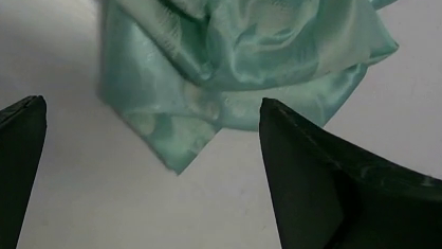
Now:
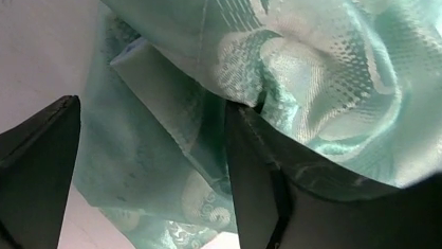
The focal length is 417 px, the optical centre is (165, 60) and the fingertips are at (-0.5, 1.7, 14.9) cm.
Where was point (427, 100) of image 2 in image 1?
out of view
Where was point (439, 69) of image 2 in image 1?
out of view
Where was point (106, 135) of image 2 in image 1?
[120, 52]
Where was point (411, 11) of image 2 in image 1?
out of view
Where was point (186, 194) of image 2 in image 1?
[187, 89]
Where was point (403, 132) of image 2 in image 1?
[321, 24]
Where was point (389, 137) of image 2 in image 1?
[311, 28]
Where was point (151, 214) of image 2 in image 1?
[164, 113]
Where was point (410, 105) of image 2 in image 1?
[324, 5]
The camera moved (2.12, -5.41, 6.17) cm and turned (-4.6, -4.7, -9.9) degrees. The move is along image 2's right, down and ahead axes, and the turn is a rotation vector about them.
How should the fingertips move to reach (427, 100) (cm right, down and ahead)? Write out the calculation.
Match in image 1: out of view, so can't triangulate
Depth ≈ 15.6 cm
Right of the camera = (x − centre x) × depth ÷ focal length = (427 − 165) × 15.6 ÷ 417 = 9.8 cm
Down from the camera = (y − centre y) × depth ÷ focal length = (100 − 60) × 15.6 ÷ 417 = 1.5 cm
Offset = (right, down, depth) − fingertips = (9.8, 1.5, 15.6) − (-0.5, 1.7, 14.9) = (10.3, -0.2, 0.7) cm
Would closing now pinch that exact spot? no
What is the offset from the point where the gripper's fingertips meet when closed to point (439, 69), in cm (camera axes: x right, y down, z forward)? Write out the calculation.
Match in image 1: out of view, so can't triangulate
Depth ≈ 15.4 cm
Right of the camera ≈ 10.3 cm
Down from the camera ≈ 0.3 cm
Offset = (right, down, depth) − fingertips = (10.3, 0.3, 15.4) − (-0.5, 1.7, 14.9) = (10.8, -1.4, 0.5) cm
Would closing now pinch that exact spot? no
